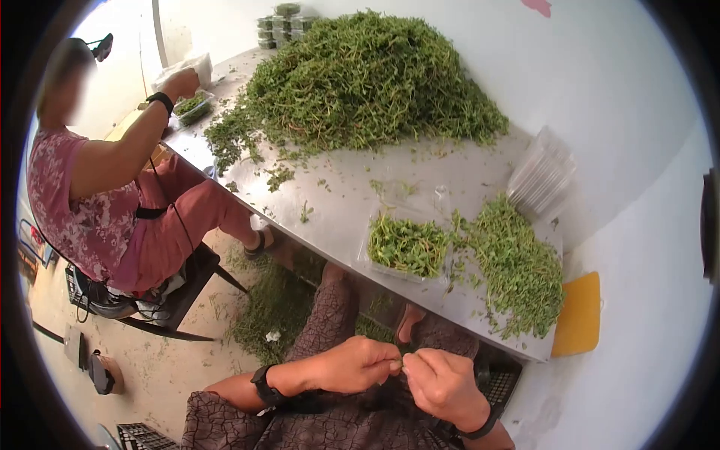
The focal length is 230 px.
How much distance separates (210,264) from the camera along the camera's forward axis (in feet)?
2.072

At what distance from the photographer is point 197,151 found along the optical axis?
1.317 ft

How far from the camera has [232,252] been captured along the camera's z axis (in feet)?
3.491

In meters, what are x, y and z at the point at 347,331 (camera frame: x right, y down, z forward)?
(-0.046, 0.230, 0.462)

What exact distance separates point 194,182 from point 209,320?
0.722m

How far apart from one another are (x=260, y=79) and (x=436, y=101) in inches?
18.88

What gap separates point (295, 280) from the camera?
92.6cm

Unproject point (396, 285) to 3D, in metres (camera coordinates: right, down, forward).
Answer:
(0.043, 0.089, 0.336)

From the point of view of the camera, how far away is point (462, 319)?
32.1 cm

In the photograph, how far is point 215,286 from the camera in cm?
93.5

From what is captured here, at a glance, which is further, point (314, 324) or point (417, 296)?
point (314, 324)

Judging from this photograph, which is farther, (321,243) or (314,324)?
(314,324)

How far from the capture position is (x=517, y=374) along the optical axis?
2.172 ft

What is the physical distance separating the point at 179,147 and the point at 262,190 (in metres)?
0.309

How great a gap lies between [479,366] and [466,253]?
817 millimetres

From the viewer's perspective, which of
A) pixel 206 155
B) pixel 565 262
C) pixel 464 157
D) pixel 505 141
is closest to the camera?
pixel 206 155

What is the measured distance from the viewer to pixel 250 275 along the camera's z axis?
102.1 centimetres

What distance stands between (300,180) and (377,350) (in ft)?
1.008

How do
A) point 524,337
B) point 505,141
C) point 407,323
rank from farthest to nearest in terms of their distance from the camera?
1. point 407,323
2. point 505,141
3. point 524,337

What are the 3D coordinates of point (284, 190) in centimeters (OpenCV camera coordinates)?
(-14.7, -6.2, 38.4)

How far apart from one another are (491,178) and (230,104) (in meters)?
0.734

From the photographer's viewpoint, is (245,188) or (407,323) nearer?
(245,188)

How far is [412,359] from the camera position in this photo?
0.781 ft
